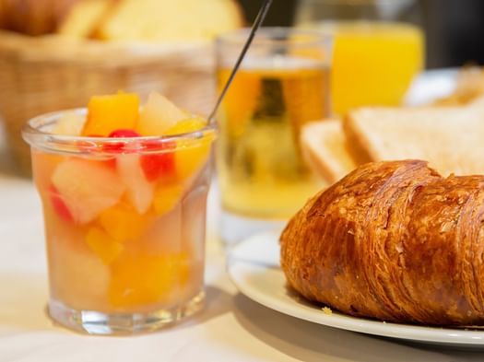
(1) What is the distance between the camera and the croissant seen at x=443, y=254? Use centimetres.
Solution: 48
(2) I want to know how far the toast slice seen at x=441, y=137 is from the camera. Use centimetres.
Solution: 65
(3) What distance separates the surface at x=352, y=90 from the camera? Use centimetres.
Solution: 83
(4) Give me the depth of the glass of fruit salad seen at x=123, y=211. Use centimetres.
Solution: 51
(5) Depth check: which is nearer the camera, the surface at x=25, y=217 or the surface at x=447, y=295?
Solution: surface at x=447, y=295
